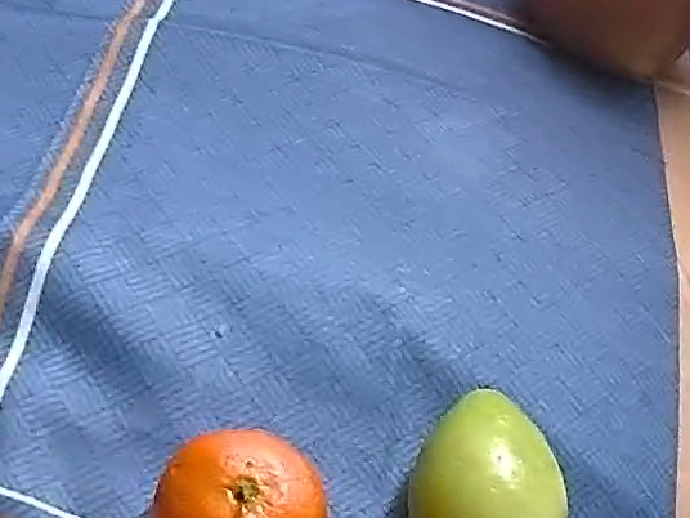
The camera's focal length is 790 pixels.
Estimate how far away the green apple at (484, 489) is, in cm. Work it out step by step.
True size ≈ 3.7 cm
Opposite edges: (408, 492), (563, 487)
Size in the image = √((563 - 408)² + (492 - 487)²) = 155 px
Distance from the camera = focal length × true size / size in the image = 790 × 3.7 / 155 = 18.9 cm
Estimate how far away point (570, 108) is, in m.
0.271
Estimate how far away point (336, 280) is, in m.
0.222
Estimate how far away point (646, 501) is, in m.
0.211
